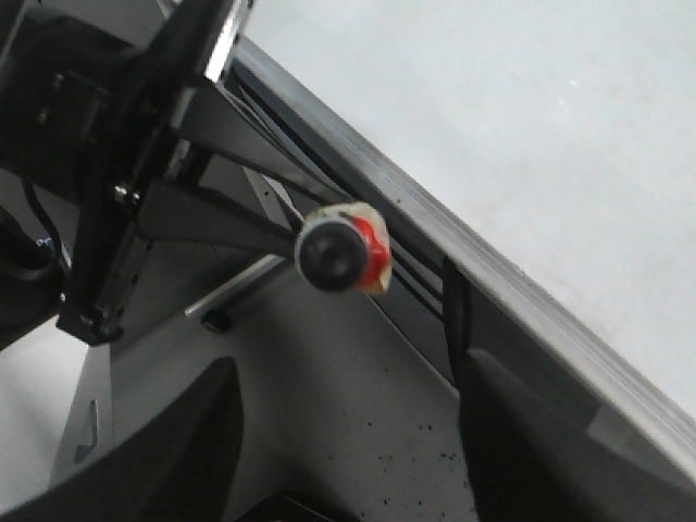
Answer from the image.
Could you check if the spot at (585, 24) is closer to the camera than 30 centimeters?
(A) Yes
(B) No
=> A
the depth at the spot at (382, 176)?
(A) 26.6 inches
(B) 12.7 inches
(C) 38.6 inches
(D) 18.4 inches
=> B
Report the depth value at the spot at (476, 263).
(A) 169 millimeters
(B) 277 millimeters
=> B
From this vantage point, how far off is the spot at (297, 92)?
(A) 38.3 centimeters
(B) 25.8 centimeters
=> A
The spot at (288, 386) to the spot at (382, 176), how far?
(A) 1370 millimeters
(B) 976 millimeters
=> B
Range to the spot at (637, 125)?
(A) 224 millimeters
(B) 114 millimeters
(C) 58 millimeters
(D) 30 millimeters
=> A
